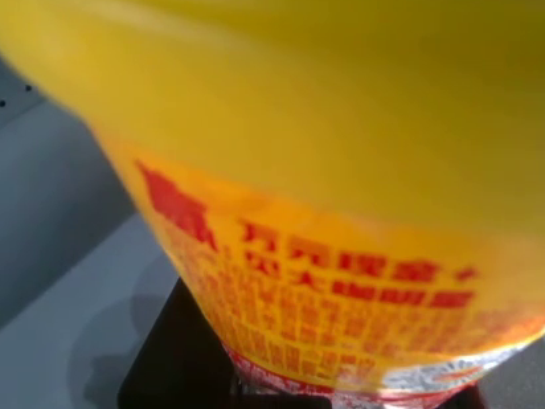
The camera sees the spot at [134, 287] at a depth of 11.1 in.
The spot at [64, 379] has a depth from the camera of 9.6 in.
The direct distance between the spot at [21, 373] and the spot at [27, 323] works out to 1.2 in.
From the viewpoint of this photo, the spot at [21, 373] is 9.7 in away.
Measured point to point, the spot at [81, 356] and the spot at [64, 379] are 0.6 in apart.
The distance between the lens and the spot at [24, 262] is 11.4 in.
From where the picture was taken, the spot at [27, 323] is about 10.4 in away.
The camera's distance to the spot at [81, 356] comes out to 10.0 in.
